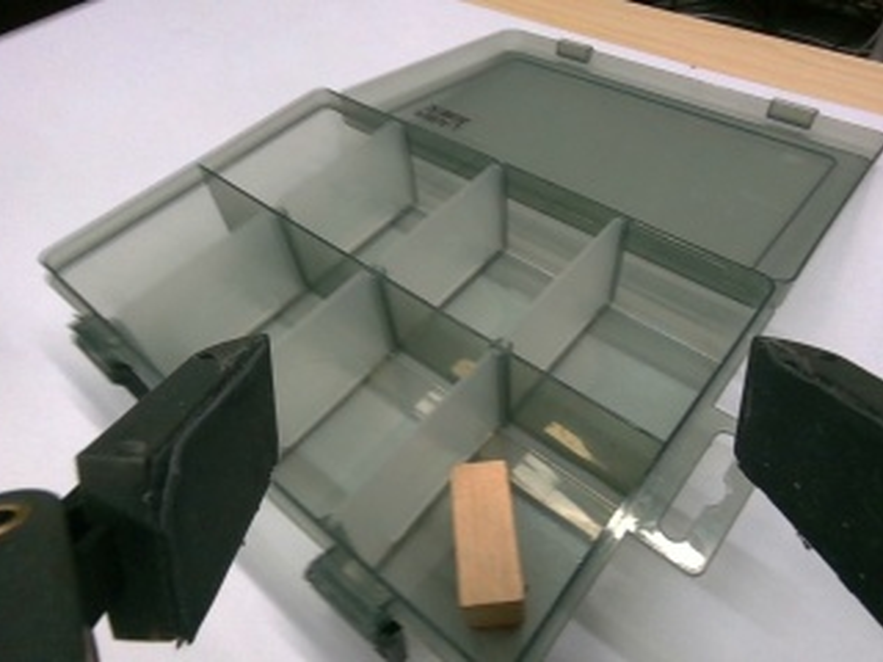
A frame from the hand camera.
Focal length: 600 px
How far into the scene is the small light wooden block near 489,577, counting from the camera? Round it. Somewhere near 14 centimetres.
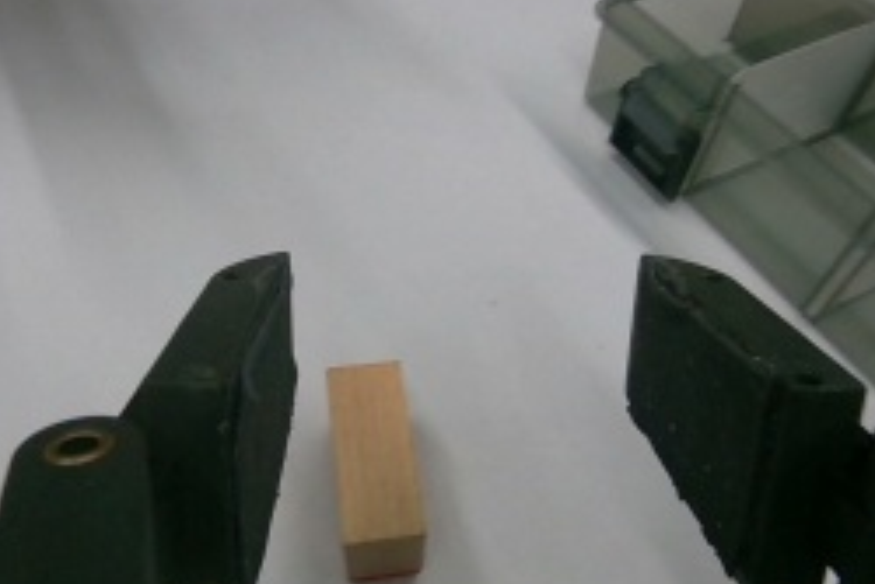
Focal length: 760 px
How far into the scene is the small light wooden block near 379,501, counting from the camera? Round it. Somewhere near 13 centimetres.
